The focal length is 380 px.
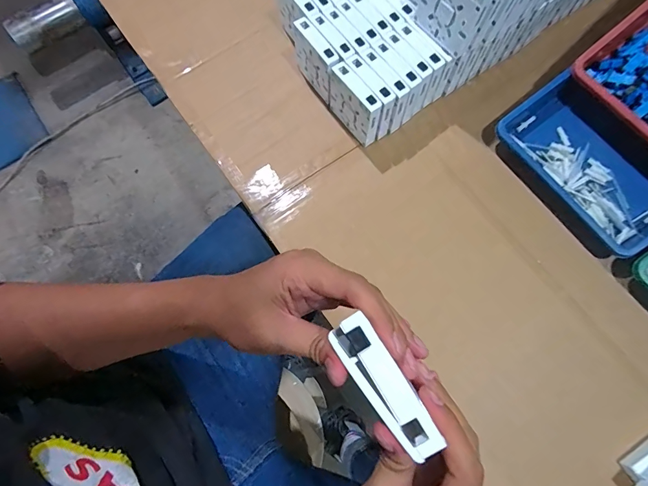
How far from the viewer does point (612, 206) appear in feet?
1.641

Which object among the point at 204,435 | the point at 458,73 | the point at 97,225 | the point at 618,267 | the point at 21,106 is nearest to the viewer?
the point at 204,435

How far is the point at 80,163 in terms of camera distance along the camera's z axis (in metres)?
1.369

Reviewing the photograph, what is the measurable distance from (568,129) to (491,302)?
0.273m

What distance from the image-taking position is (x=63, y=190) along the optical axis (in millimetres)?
1363

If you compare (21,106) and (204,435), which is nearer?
(204,435)

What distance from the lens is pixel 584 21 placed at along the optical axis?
0.597 meters

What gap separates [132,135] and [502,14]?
1.340 meters

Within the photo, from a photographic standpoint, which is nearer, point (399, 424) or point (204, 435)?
point (399, 424)

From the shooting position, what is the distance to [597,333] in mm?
483

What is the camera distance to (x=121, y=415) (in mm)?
368

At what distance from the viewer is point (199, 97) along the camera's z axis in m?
0.594

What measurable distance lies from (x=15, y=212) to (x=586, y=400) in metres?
1.725

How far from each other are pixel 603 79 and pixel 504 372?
1.318 ft

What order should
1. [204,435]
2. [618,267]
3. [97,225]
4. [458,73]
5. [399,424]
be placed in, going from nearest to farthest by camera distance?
[399,424] → [204,435] → [618,267] → [458,73] → [97,225]

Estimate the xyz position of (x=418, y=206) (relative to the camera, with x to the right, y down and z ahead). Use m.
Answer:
(0.133, -0.051, 0.532)

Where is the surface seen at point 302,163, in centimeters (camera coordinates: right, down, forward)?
(-3.1, -11.6, 55.5)

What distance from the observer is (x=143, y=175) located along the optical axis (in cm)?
138.9

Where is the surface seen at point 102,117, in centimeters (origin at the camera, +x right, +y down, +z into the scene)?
(-83.9, -47.6, 143.6)

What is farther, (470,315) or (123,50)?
(123,50)

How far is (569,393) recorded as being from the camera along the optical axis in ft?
1.505

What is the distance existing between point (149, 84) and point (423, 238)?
137.6 centimetres

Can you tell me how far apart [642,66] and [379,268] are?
425 millimetres
